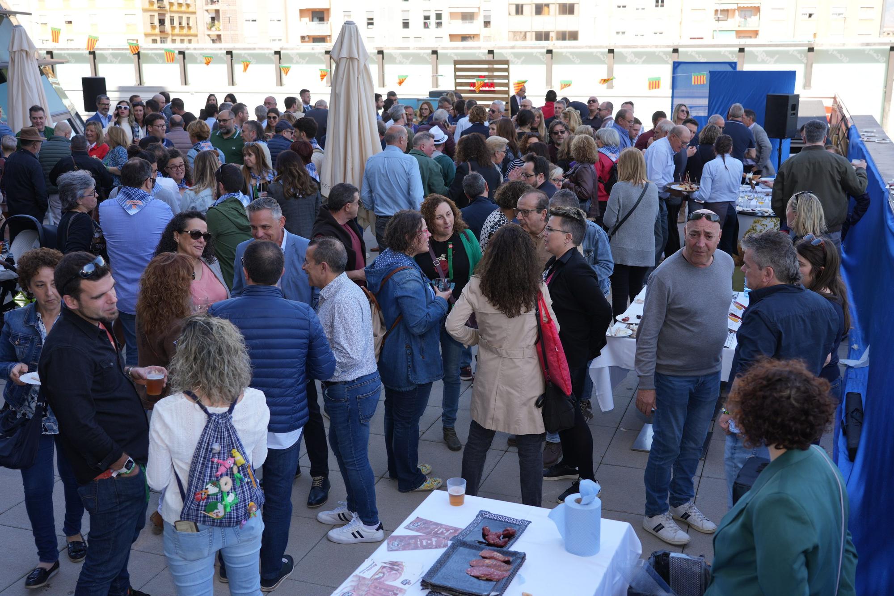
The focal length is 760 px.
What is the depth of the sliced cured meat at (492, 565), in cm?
262.9
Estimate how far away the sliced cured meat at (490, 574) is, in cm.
256.8
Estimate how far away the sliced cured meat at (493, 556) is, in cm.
267.4
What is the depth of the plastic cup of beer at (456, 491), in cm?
306.8
